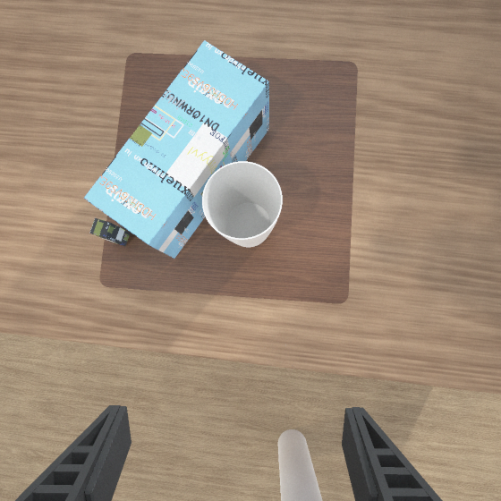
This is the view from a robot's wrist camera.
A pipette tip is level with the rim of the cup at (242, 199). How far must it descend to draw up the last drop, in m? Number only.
0.12
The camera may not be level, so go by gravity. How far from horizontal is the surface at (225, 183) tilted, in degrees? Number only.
85
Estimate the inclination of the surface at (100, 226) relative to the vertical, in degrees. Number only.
90
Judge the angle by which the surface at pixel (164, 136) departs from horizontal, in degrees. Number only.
0
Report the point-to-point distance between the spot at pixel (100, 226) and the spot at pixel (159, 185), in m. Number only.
0.11
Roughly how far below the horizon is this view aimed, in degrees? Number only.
82
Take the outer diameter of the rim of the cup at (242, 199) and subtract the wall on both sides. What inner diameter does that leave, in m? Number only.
0.08
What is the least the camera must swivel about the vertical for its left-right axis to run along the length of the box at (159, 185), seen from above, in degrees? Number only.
55
